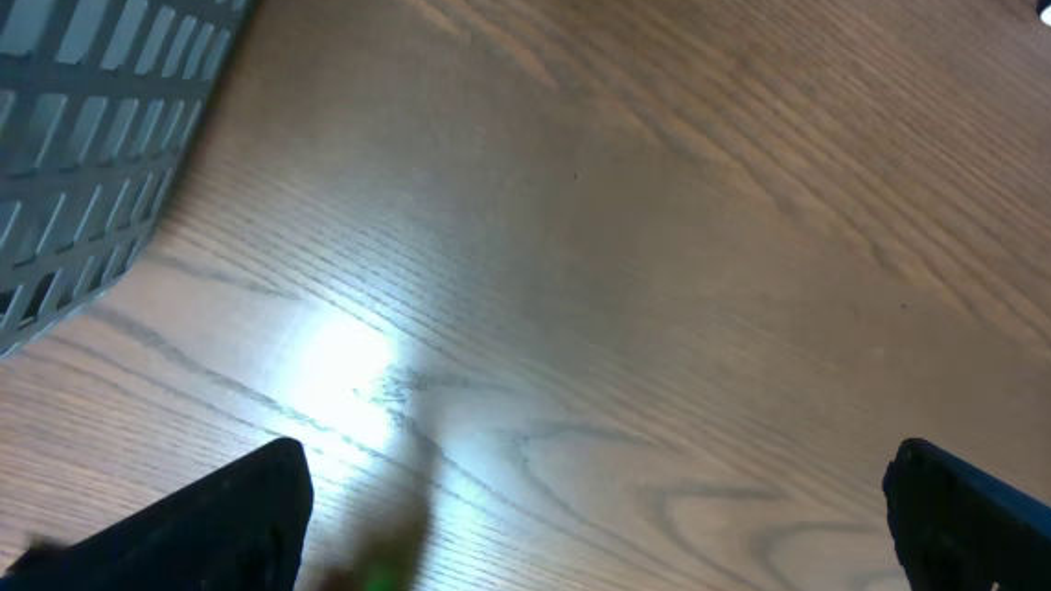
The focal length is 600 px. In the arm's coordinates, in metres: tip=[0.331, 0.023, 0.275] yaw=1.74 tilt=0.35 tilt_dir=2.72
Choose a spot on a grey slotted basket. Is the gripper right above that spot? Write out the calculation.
Grey slotted basket: at (124, 2)
Going straight down, the gripper lands at: (500, 241)
Offset right in the image ≈ -0.126 m
Offset up in the image ≈ 0.100 m
Image right, in the arm's axes = (cos(yaw), sin(yaw)) = (cos(1.74), sin(1.74)) = (-0.168, 0.986)
Image up, in the arm's axes = (-sin(yaw), cos(yaw)) = (-0.986, -0.168)
Move = offset right * image right + offset up * image up = -0.126 * (-0.168, 0.986) + 0.100 * (-0.986, -0.168) = (-0.077, -0.141) m
New position = tip + move = (0.331, 0.023) + (-0.077, -0.141) = (0.254, -0.118) m
Length of the move = sqrt((-0.077)^2 + (-0.141)^2) = 0.161 m
Lined up (within 0.02 m)? 0.161 >= 0.02, so no
